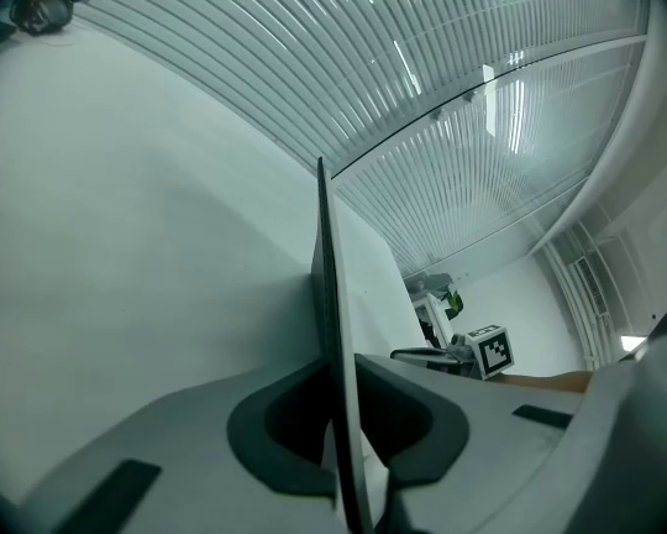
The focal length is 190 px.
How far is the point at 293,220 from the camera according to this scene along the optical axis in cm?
27.1

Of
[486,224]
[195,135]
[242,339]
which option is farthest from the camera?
[486,224]

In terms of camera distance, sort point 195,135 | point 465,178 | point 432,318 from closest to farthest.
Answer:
point 195,135 < point 465,178 < point 432,318

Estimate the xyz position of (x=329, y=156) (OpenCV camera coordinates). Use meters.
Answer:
(-0.012, -0.264, 0.407)

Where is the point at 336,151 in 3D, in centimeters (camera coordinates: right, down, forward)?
(0.5, -27.4, 40.0)

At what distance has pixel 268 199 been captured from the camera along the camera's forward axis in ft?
0.799

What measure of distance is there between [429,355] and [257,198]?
1.155ft

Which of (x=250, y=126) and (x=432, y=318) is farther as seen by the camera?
(x=432, y=318)

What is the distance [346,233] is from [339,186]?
0.458 feet

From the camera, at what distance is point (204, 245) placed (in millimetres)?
145

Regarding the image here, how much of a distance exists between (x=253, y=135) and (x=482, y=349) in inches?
19.89

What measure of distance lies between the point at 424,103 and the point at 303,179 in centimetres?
34.1

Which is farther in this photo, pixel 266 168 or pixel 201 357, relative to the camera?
pixel 266 168

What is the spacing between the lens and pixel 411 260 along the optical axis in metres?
1.281

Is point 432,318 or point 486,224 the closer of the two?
point 486,224

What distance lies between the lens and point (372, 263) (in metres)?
0.498

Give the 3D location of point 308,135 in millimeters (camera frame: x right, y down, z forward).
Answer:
(-56, -279, 347)

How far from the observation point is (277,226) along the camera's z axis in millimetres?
235

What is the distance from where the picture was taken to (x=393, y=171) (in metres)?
0.505

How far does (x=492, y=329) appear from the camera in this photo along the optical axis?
0.761 ft

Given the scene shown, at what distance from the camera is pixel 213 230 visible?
0.515 ft

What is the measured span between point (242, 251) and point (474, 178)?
0.884 meters

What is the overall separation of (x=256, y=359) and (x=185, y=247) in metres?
0.108
